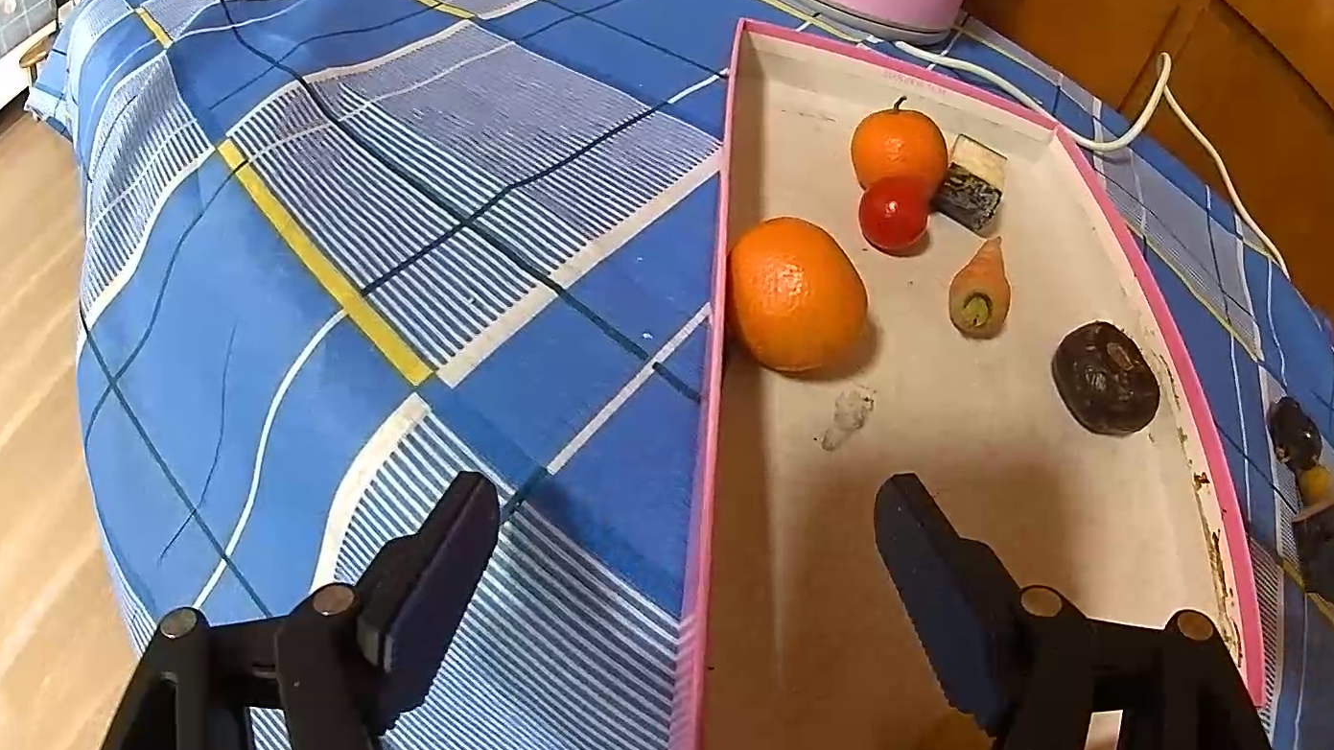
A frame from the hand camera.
If a sheet slid horizontally across the camera's lens and covered the tomato near 894,206 before the dark lumpy round fruit near 1102,375, which side did it come in from, right or left?
(A) right (B) left
B

Rotate the picture 270 degrees clockwise. Does the dark lumpy round fruit near 1102,375 end up below or above the tomato near 894,206?
(A) above (B) below
A

